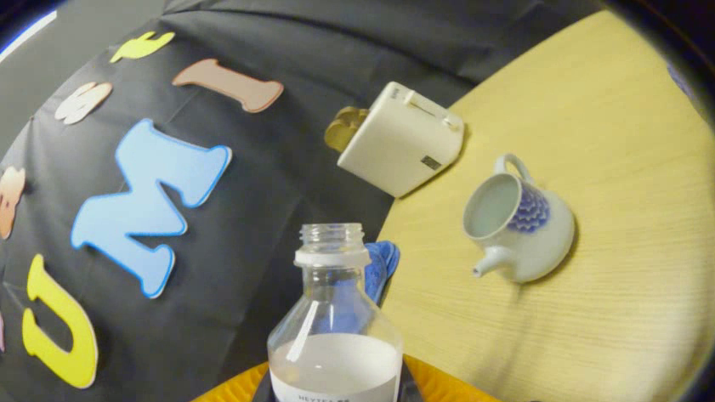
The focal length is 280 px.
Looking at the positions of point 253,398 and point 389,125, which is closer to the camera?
point 253,398

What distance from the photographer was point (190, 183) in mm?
462

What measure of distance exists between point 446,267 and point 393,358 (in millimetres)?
272

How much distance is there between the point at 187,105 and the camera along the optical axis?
0.510 meters

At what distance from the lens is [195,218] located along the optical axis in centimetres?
45.1

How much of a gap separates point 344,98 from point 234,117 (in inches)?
10.56

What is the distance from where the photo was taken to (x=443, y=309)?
288 mm

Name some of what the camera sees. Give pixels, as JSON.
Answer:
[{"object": "teapot", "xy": [520, 225]}, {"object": "water bottle", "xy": [337, 373]}, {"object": "tabletop", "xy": [625, 186]}]

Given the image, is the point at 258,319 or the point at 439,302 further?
the point at 258,319

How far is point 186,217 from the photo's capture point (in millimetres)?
444

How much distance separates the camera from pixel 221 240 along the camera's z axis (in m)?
0.455

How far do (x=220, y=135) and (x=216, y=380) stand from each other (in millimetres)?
574

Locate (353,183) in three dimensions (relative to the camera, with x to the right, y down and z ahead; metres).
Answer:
(-0.008, -0.043, 0.570)

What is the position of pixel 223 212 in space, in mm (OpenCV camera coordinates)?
(-254, 19, 471)

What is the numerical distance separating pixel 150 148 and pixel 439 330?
25.46 inches

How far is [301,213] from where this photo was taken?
520 mm

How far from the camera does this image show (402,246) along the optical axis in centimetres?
49.1

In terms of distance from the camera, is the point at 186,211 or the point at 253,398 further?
the point at 186,211
